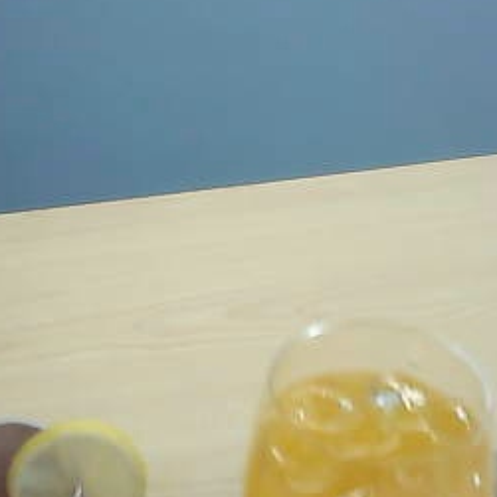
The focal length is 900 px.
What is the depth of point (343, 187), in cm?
79.9
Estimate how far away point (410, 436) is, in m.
0.290
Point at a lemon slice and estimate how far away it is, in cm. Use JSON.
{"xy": [78, 476], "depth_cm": 37.4}
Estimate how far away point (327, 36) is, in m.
1.926
